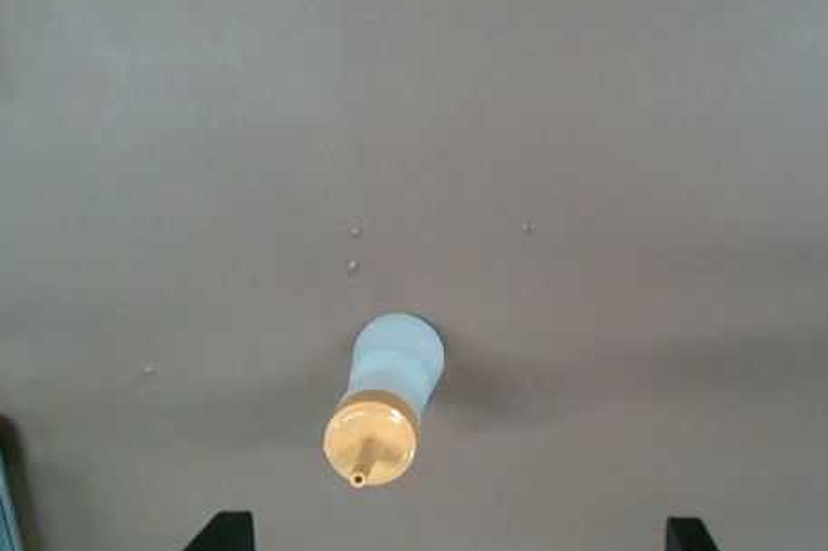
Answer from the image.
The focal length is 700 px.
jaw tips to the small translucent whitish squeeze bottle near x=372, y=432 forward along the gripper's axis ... 230 millimetres
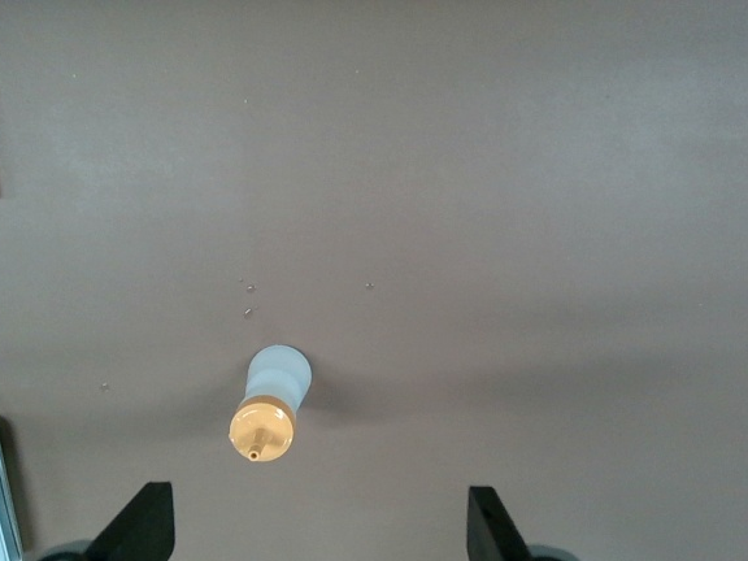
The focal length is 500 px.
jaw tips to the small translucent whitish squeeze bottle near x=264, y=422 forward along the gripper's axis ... 241 millimetres
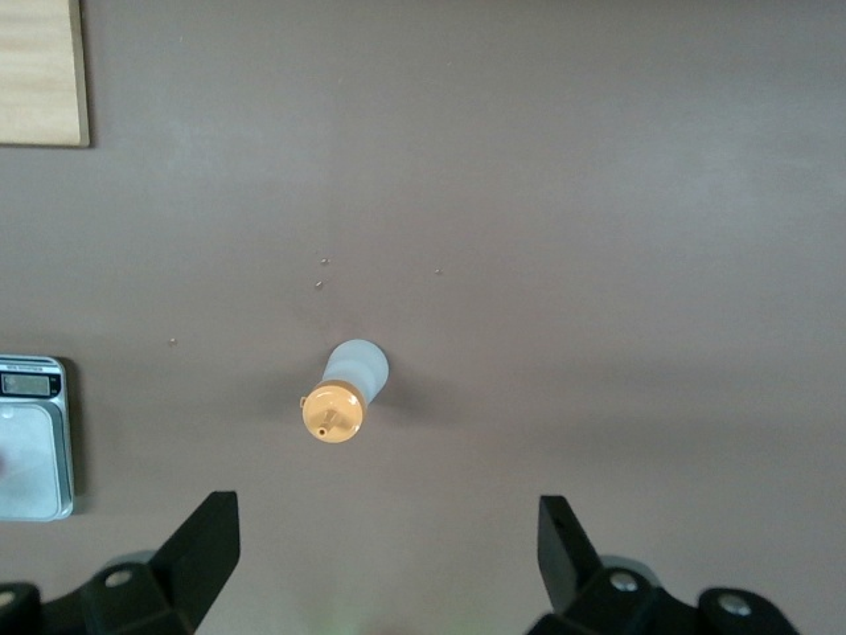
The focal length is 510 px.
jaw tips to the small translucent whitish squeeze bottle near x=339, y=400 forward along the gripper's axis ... 268 millimetres
